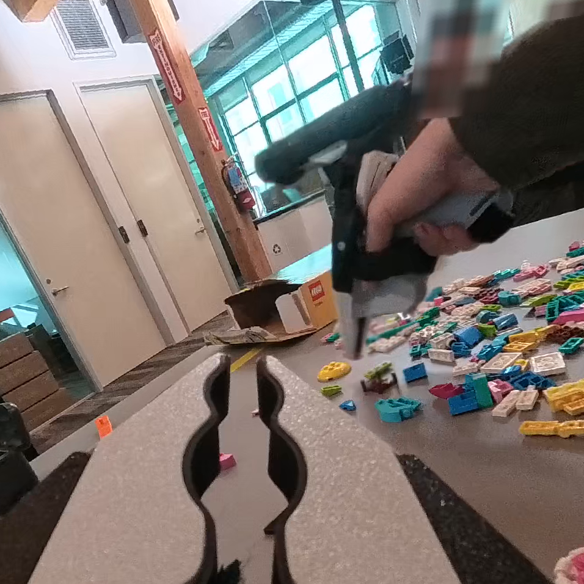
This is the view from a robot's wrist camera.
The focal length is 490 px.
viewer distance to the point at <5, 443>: 44 centimetres
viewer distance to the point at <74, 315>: 415 centimetres
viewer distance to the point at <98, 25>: 504 centimetres
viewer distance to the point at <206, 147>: 392 centimetres
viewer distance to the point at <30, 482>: 41 centimetres
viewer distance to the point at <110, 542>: 7 centimetres
